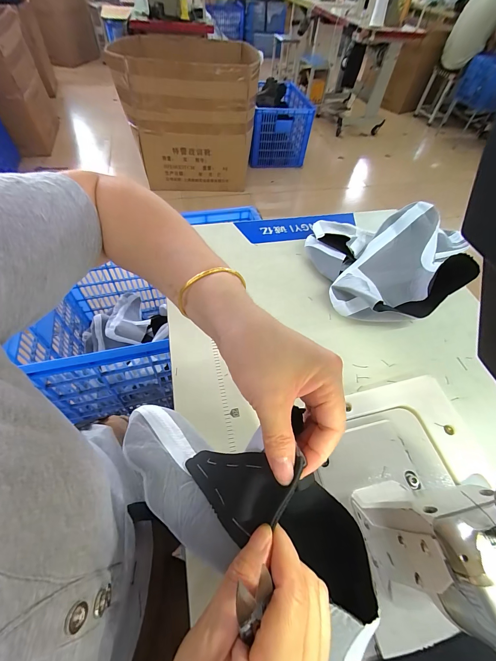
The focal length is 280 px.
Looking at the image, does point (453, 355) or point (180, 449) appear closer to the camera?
point (180, 449)

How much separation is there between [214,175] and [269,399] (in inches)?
83.93

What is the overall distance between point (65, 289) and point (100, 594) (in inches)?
9.19

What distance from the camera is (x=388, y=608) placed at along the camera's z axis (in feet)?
0.81

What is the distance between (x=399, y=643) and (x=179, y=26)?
118.59 inches

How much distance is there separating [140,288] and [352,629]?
1.02 metres

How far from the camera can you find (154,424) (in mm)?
276

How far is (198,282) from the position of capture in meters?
0.21

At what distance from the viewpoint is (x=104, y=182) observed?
264mm

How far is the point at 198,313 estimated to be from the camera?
220mm

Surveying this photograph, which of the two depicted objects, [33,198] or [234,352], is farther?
[33,198]

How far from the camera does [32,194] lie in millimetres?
217

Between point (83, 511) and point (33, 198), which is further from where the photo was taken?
point (33, 198)

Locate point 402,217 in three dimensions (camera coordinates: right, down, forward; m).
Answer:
(0.275, -0.202, 0.498)

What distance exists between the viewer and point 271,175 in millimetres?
2295

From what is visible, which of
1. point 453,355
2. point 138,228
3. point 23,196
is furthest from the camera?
point 453,355

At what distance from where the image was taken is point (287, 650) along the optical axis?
133mm

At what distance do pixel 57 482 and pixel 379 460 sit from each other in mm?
303

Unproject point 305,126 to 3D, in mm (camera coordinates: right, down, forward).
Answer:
(485, -1708, 2336)

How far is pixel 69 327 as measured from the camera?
89.1 cm

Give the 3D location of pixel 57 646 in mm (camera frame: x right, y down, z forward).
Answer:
(-93, 155, 137)

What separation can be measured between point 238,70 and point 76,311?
67.65 inches

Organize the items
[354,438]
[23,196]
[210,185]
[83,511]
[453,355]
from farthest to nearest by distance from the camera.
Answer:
[210,185], [453,355], [354,438], [23,196], [83,511]
